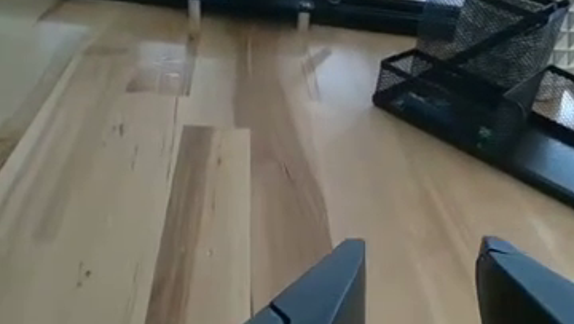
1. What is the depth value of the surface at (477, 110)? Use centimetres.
I'd estimate 39.2cm.
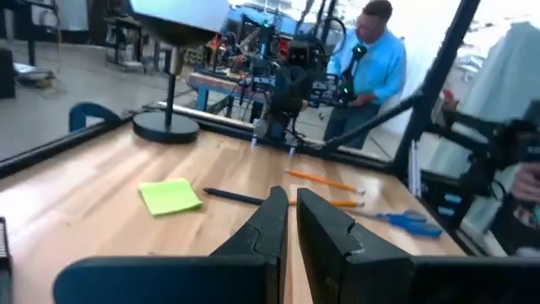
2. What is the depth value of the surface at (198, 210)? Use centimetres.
I'd estimate 41.3cm.
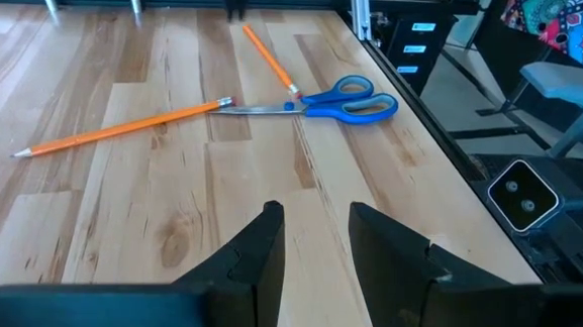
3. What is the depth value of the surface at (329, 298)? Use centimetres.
I'd estimate 20.8cm.
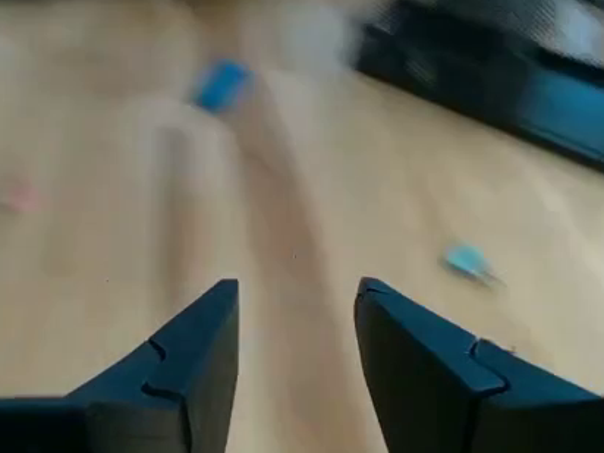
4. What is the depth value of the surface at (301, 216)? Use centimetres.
I'd estimate 27.3cm.
